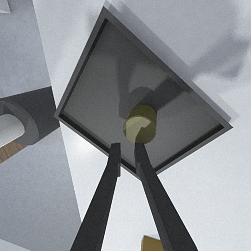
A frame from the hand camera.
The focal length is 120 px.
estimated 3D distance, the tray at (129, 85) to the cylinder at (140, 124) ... 5.5 cm
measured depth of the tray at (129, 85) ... 15.6 cm
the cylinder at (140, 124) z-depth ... 13.3 cm
